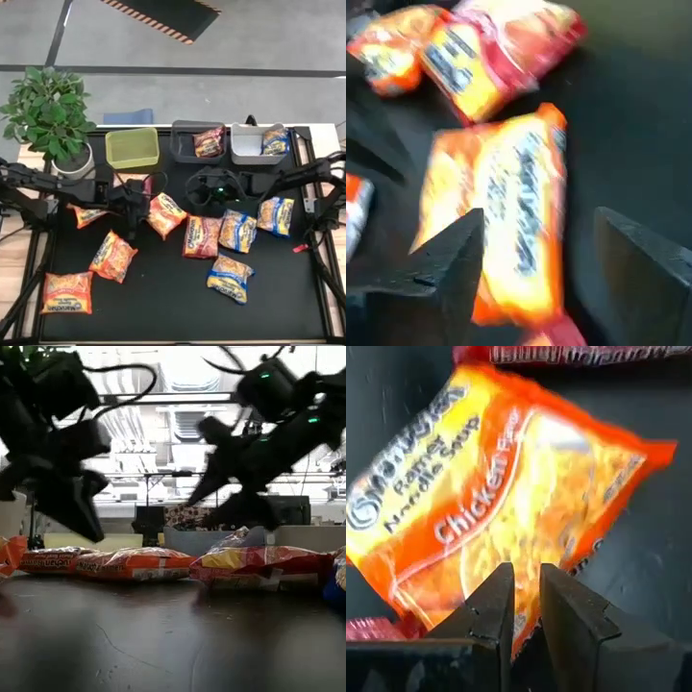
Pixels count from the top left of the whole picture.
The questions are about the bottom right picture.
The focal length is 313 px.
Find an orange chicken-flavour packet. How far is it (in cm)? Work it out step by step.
Position in the image: (496, 499)
Endpoints: (398, 612), (568, 401)
Size in pixels = sqrt((568 - 398)^2 + (612 - 401)^2) = 271 px
Physical size ≈ 12.3 cm
Distance from the camera = focal length * physical size / size in pixels = 313 * 12.3 / 271 = 14.2 cm
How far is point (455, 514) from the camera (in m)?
0.14
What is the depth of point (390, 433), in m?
0.19
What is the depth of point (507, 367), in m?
0.18
